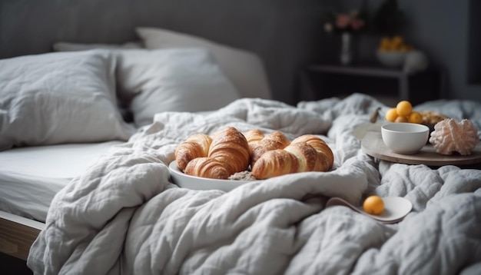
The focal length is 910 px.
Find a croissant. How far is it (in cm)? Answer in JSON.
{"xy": [295, 158], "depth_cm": 163.2}
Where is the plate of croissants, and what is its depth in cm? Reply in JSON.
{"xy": [246, 157], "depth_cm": 168.3}
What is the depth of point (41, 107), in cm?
214.8
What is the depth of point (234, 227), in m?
1.499
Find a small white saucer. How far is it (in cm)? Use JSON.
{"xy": [387, 214], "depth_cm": 155.1}
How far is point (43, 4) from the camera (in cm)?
257.9
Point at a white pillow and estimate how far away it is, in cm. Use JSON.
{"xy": [223, 55], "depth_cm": 287.5}
